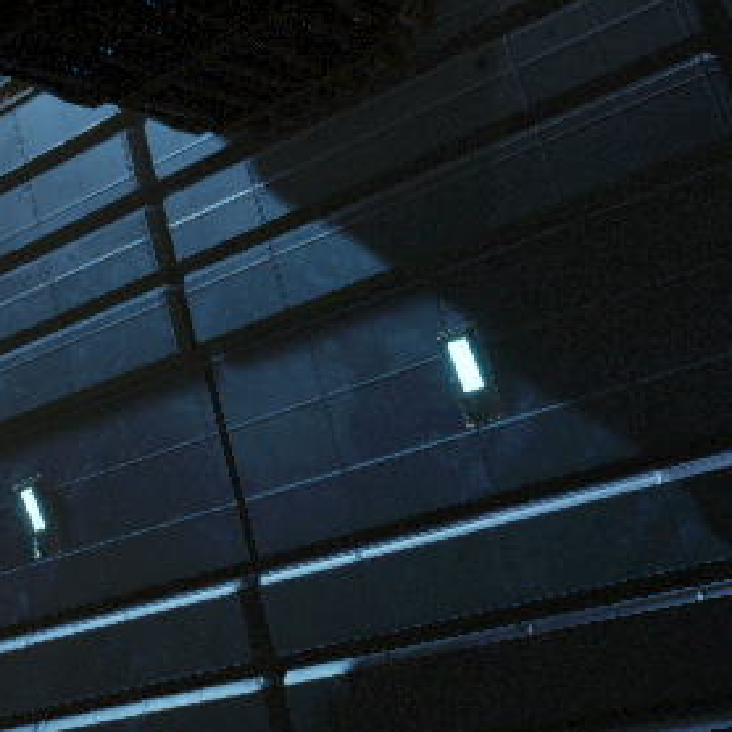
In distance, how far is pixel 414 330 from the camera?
26.9ft

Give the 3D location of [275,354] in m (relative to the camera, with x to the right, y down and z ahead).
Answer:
(-0.92, -0.18, 8.98)

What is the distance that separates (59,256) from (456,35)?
5.36m

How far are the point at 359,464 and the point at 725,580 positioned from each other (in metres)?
3.47

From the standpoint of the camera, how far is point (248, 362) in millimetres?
9146

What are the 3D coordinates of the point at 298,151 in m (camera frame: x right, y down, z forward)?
(-0.67, -2.21, 8.42)

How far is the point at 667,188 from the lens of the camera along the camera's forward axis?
6957 mm

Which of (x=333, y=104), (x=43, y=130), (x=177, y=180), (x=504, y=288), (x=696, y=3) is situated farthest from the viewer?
(x=43, y=130)

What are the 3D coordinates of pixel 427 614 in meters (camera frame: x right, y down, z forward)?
(0.60, 2.19, 8.15)

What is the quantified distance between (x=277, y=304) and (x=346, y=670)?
11.6 ft

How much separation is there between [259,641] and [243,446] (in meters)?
1.90

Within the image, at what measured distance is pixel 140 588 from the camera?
10018 millimetres

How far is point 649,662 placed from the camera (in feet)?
23.7

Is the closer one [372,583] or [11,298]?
[372,583]

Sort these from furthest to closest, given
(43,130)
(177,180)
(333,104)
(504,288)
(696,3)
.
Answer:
(43,130), (177,180), (333,104), (504,288), (696,3)

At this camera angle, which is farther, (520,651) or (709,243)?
(520,651)

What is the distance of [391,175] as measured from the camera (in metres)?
8.02

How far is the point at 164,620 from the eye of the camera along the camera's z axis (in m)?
9.60

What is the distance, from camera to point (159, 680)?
9.68 metres

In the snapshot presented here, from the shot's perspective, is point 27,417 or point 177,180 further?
point 27,417

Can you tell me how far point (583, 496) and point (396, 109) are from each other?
3.94 m

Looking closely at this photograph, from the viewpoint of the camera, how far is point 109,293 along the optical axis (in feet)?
31.9

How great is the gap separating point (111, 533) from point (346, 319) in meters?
3.83
